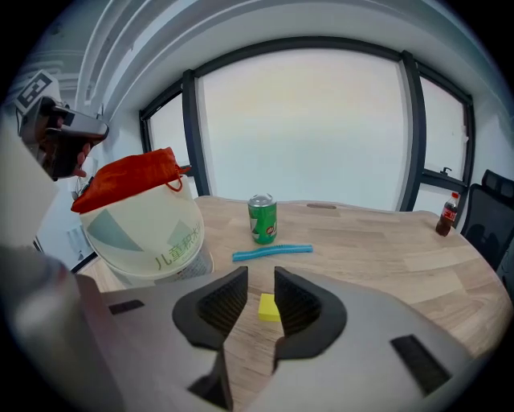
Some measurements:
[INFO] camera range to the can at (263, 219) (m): 0.258
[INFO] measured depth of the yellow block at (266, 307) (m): 0.135
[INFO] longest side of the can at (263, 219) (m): 0.118
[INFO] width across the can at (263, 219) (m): 0.061
